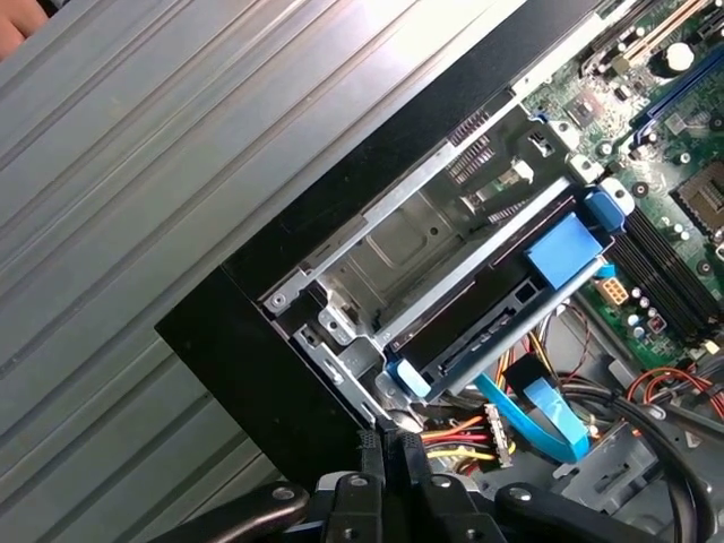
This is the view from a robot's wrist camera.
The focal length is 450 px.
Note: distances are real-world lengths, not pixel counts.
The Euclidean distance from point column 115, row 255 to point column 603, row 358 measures 38.0 centimetres.
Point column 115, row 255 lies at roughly 34.1 centimetres from the camera.
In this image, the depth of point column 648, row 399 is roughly 30.7 centimetres.
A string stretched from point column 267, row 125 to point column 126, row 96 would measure 11.1 centimetres.
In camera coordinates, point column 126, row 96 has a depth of 33.9 centimetres.
